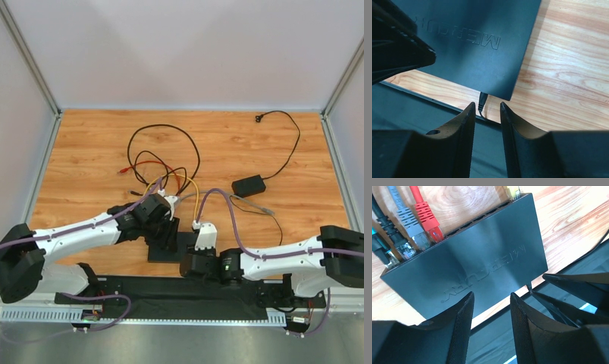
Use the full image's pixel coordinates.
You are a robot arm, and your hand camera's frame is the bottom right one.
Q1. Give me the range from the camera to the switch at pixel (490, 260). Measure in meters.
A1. The camera is 0.154 meters from the switch at pixel (490, 260).

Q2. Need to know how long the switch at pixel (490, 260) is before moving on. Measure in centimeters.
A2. Somewhere around 15.7 centimeters.

